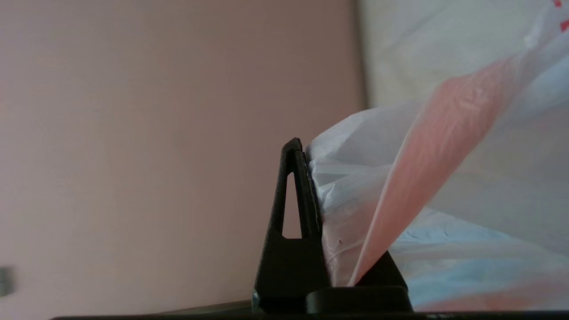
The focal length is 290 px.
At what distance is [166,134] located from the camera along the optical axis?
985mm

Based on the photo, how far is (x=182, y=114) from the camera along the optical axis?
997 millimetres

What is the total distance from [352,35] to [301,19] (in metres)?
0.21

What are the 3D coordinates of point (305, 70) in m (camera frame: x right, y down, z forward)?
(0.077, -0.346, 1.076)

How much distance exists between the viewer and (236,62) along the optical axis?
1.04m

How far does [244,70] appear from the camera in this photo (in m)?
1.04

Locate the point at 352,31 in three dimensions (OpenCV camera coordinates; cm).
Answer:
(26.3, -51.0, 111.1)

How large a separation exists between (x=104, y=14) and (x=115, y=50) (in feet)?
0.43

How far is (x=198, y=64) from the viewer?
1.02 m

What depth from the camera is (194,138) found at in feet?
3.28

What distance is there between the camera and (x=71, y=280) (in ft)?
3.04

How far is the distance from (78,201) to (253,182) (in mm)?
578

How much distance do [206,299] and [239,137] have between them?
0.57m

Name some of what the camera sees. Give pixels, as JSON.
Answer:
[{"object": "lumpy full trash bag", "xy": [355, 191]}]

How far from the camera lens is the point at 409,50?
0.84 meters
